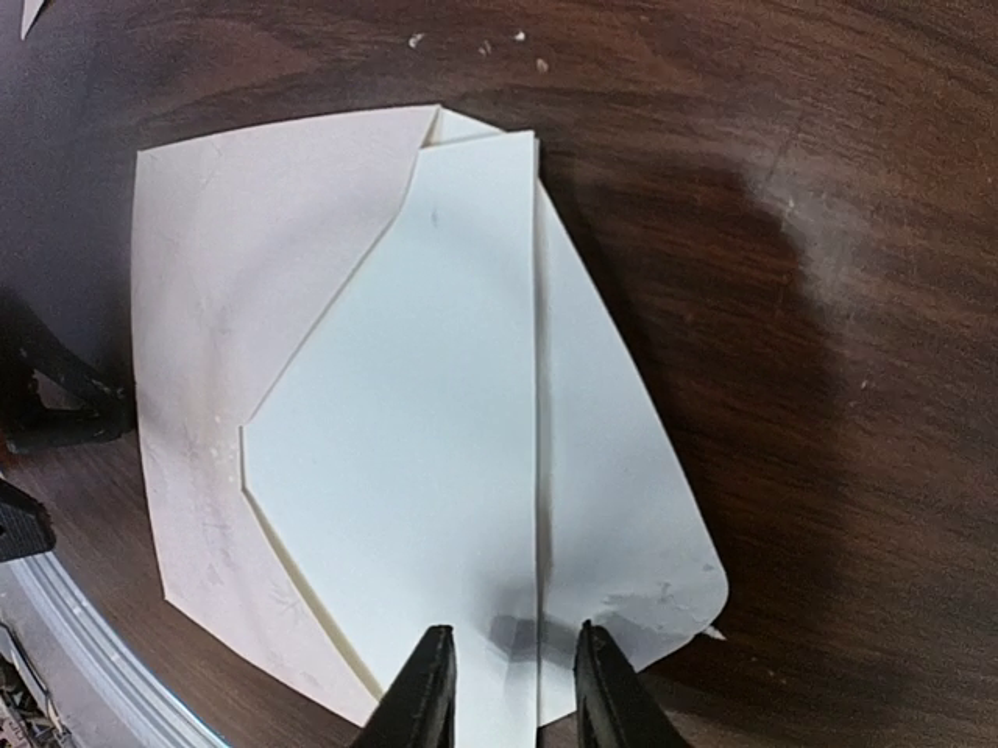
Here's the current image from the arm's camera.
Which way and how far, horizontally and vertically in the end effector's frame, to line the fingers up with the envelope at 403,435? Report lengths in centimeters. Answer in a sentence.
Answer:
In the tool frame, pointing the fingers straight at the envelope at 403,435 calls for a shift of 2.1 cm left and 3.6 cm up.
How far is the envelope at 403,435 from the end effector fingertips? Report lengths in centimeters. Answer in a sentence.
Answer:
The envelope at 403,435 lies roughly 4.8 cm from the fingertips.
